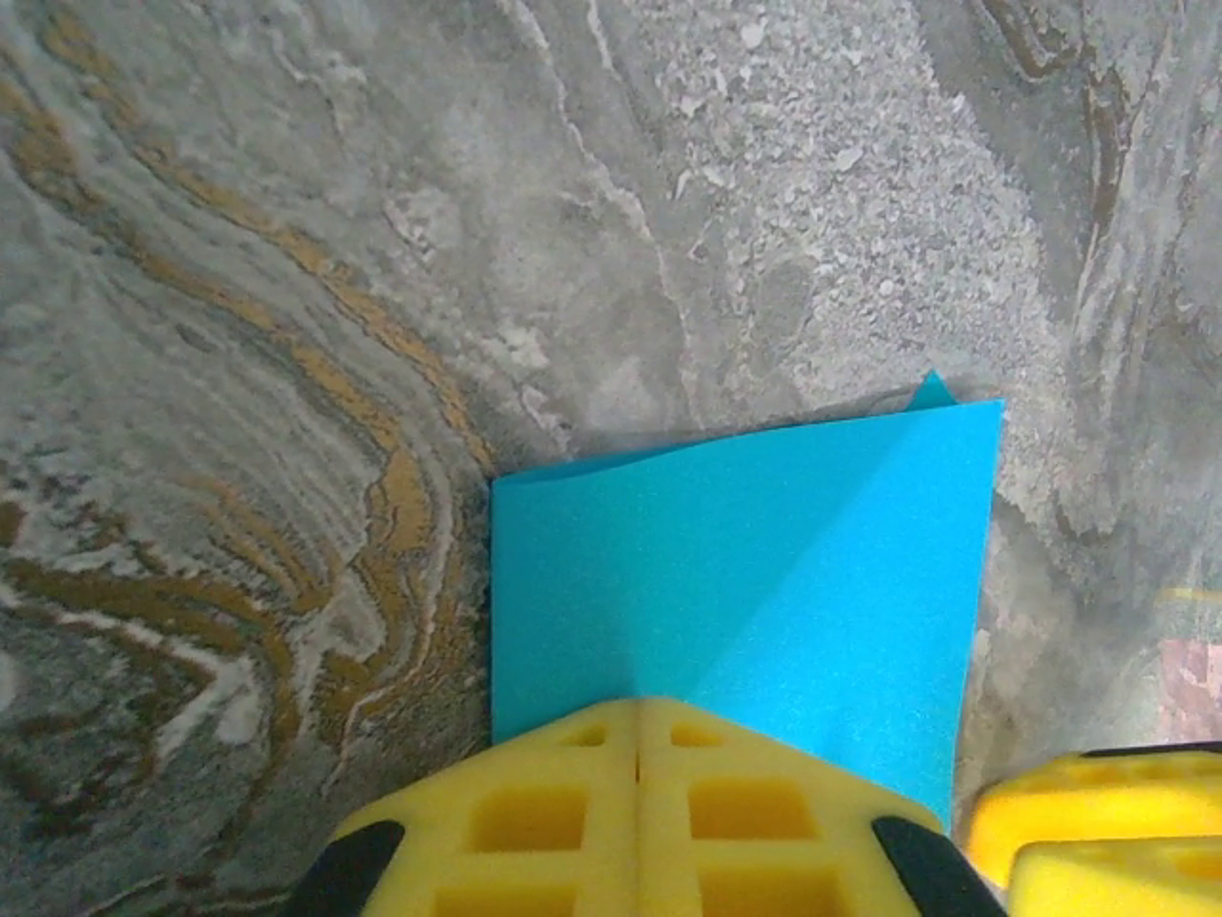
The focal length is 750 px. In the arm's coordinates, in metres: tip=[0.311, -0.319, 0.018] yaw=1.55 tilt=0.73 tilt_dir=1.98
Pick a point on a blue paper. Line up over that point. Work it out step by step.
Blue paper: pixel (745, 574)
Going straight down, the gripper lands at: (621, 735)
Error right in the image ~ 0.019 m
Error up in the image ~ 0.018 m
Image right, in the arm's axes = (cos(yaw), sin(yaw)) = (cos(1.55), sin(1.55)) = (0.021, 1.000)
Image up, in the arm's axes = (-sin(yaw), cos(yaw)) = (-1.000, 0.021)
Move = error right * image right + error up * image up = 0.019 * (0.021, 1.000) + 0.018 * (-1.000, 0.021) = (-0.018, 0.019) m
New position = tip + move = (0.311, -0.319) + (-0.018, 0.019) = (0.293, -0.300) m
Distance to move = sqrt((-0.018)**2 + 0.019**2) = 0.026 m
Lined up to begin with (within 0.02 m)? 0.026 >= 0.02, so no
